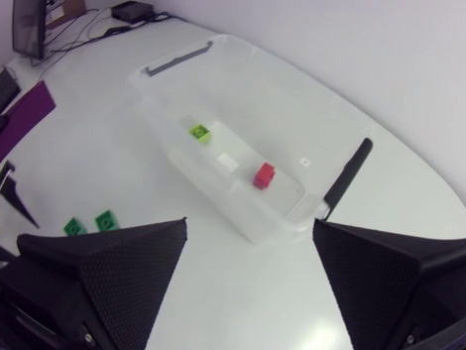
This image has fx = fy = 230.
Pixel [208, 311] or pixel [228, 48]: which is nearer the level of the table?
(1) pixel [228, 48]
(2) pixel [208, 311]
(2) pixel [208, 311]
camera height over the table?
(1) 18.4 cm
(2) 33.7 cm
(2) 33.7 cm
